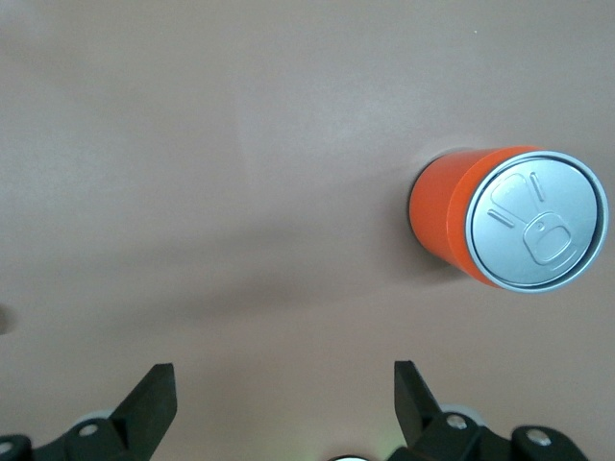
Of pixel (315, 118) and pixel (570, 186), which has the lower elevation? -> pixel (315, 118)
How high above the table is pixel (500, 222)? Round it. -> 0.20 m
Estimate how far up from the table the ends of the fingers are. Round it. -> 0.46 m
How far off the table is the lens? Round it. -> 0.62 m
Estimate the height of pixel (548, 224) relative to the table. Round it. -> 0.20 m
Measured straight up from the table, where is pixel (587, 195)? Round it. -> 0.20 m
